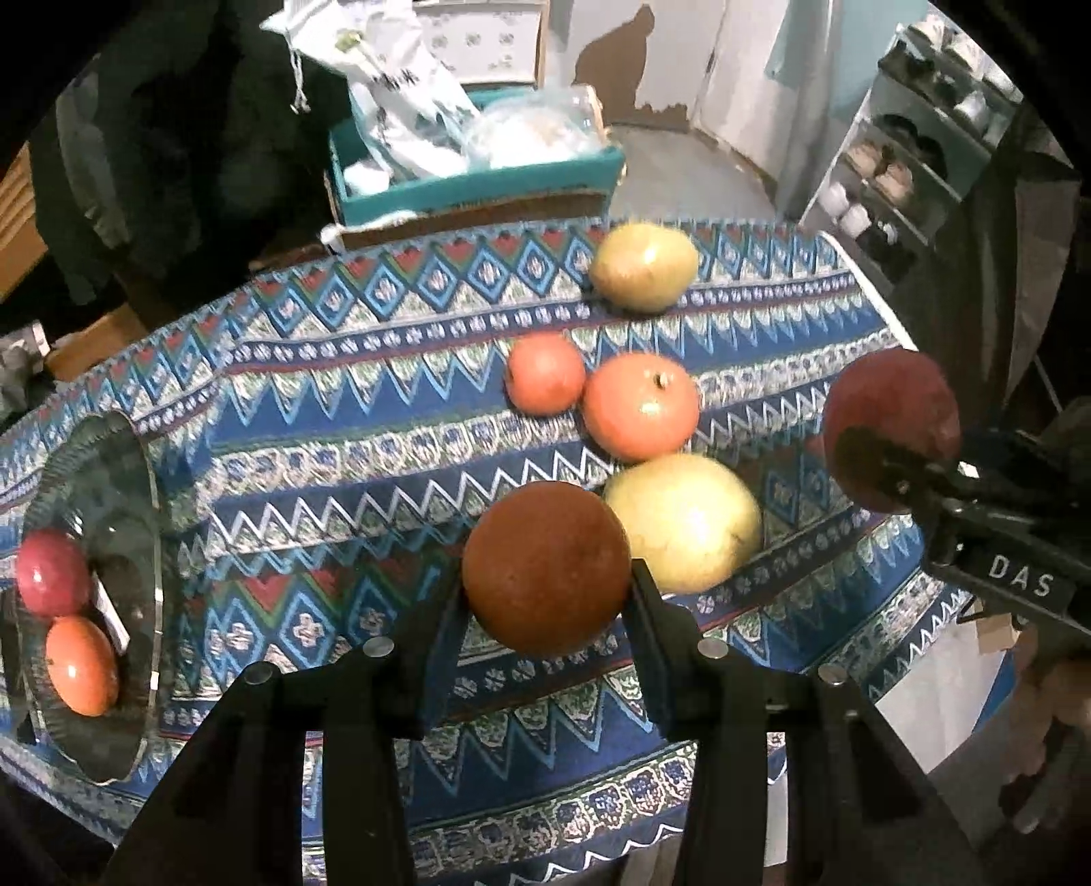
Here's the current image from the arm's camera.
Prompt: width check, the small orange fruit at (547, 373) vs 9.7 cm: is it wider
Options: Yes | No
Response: No

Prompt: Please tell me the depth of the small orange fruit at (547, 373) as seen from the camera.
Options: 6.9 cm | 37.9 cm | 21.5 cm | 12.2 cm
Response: 21.5 cm

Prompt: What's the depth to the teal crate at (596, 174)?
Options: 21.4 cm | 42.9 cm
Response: 42.9 cm

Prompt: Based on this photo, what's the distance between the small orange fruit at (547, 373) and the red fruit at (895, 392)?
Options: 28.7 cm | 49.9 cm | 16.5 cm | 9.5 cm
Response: 16.5 cm

